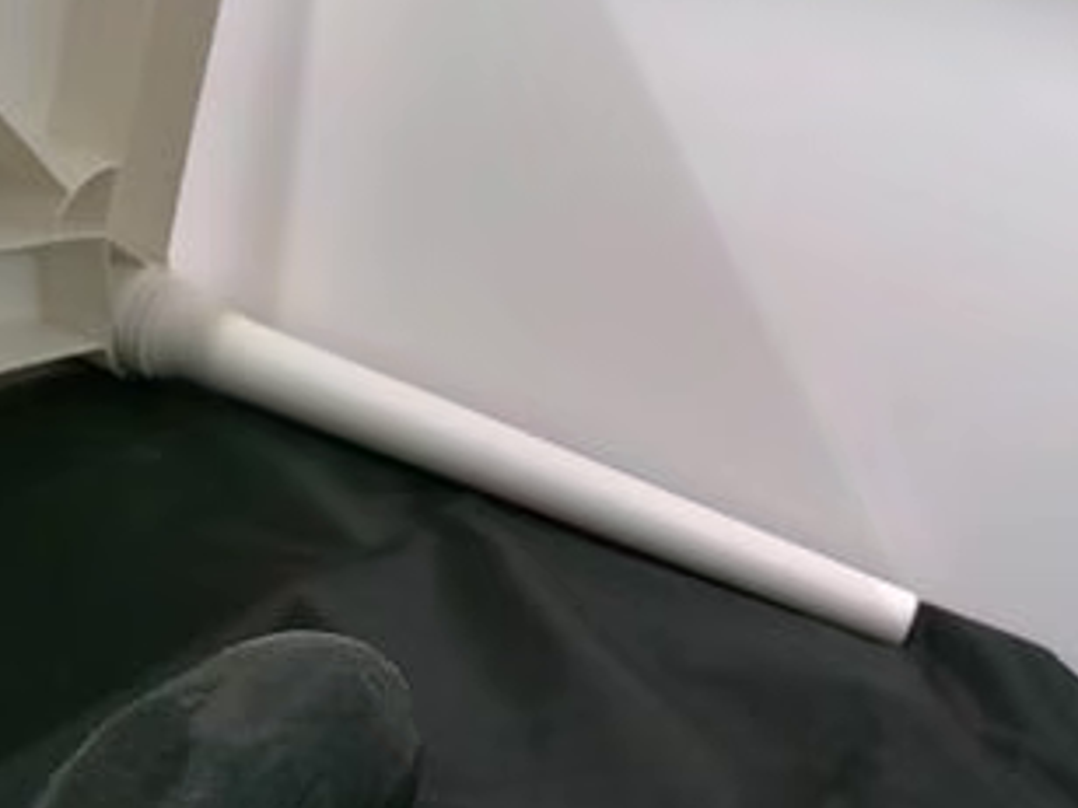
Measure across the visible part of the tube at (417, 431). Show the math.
True span ≈ 36.6 cm
Opposite edges: (115, 311), (908, 628)
Span in the image = √((908 - 115)² + (628 - 311)²) = 854 px
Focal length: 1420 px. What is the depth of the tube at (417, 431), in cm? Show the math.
Depth = focal length × true span / span in the image = 1420 × 36.6 / 854 = 60.9 cm
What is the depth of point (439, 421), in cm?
61.0
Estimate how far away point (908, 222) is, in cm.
59.2
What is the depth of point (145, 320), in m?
0.616
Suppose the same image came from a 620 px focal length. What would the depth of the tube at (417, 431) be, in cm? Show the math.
Depth = focal length × true span / span in the image = 620 × 36.6 / 854 = 26.6 cm
